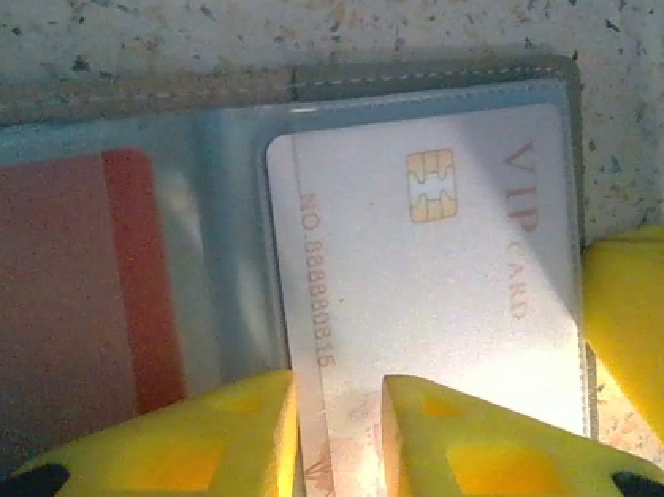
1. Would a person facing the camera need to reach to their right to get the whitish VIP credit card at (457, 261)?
No
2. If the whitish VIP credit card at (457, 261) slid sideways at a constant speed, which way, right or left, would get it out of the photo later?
Left
